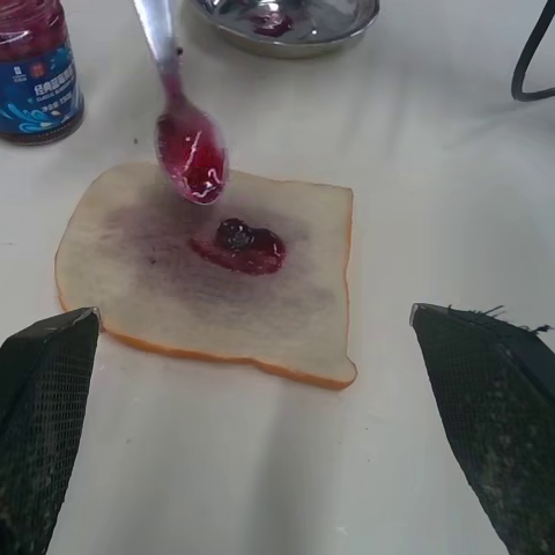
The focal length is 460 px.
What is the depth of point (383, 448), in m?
0.176
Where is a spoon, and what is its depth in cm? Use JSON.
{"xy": [187, 149], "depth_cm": 18.1}
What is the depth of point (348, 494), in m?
0.167
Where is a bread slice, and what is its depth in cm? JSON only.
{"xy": [209, 279], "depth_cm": 20.2}
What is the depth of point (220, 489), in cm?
16.7
